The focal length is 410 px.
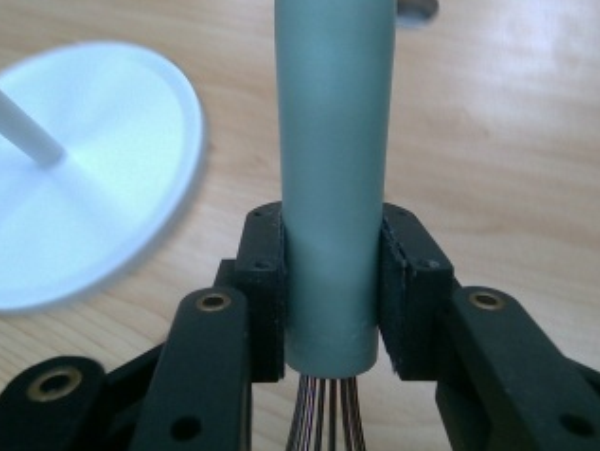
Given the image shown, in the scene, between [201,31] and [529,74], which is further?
[201,31]

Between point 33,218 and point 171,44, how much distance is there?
16.6 cm

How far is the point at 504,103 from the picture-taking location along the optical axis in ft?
0.848

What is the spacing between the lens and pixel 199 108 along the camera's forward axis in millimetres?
278

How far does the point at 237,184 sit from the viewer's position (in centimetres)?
26.0

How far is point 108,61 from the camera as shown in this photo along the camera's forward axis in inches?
12.08

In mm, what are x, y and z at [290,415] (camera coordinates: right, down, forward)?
(-5, 92, 199)

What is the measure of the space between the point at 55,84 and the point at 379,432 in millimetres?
318

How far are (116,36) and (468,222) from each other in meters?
0.306

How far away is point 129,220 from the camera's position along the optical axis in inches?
9.72

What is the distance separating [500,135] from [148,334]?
236mm

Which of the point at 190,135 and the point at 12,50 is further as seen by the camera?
the point at 12,50

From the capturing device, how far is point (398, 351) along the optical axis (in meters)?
0.080

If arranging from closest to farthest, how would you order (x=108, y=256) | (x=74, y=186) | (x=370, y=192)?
(x=370, y=192) → (x=108, y=256) → (x=74, y=186)

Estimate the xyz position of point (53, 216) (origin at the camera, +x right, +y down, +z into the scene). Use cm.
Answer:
(-15.3, -0.5, 25.6)

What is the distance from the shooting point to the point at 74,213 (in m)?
0.255

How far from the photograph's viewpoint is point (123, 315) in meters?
0.232
